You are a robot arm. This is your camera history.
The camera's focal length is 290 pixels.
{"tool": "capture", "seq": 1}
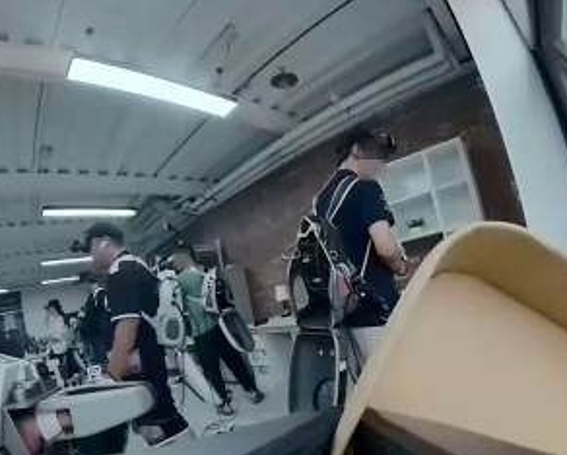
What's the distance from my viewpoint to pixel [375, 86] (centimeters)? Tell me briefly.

Depth: 215 cm.

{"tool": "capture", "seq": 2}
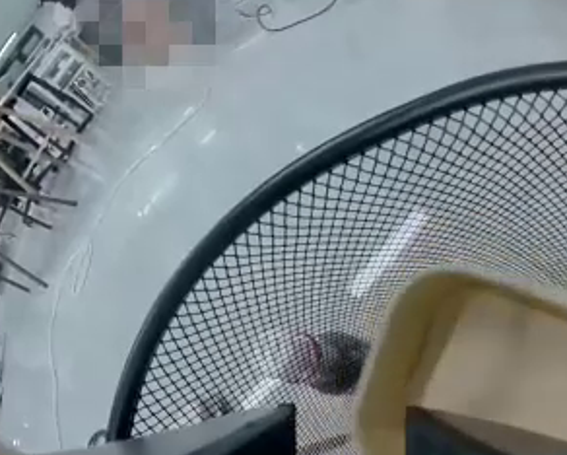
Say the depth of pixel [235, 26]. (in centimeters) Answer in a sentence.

It's roughly 118 cm from the lens.

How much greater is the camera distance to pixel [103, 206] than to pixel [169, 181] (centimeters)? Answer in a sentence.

Pixel [103, 206] is 25 cm farther back.

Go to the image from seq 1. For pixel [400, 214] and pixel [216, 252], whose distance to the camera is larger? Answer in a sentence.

The more distant is pixel [216, 252].

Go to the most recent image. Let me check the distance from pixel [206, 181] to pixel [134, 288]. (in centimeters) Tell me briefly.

Just about 28 cm.

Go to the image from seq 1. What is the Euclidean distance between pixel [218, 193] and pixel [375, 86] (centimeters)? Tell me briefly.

Estimated: 228 cm.

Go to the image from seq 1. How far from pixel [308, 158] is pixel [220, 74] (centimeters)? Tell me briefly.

Straight line: 123 cm.

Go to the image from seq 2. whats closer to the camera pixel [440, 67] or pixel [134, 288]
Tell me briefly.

Pixel [440, 67], I think.

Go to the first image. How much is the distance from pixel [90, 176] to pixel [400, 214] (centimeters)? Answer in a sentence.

It's about 336 cm.

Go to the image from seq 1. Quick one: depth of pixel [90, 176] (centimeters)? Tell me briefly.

Approximately 320 cm.

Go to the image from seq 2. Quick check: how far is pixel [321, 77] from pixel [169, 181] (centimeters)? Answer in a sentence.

It comes to 44 cm.

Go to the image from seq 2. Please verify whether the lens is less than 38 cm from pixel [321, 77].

Nope.

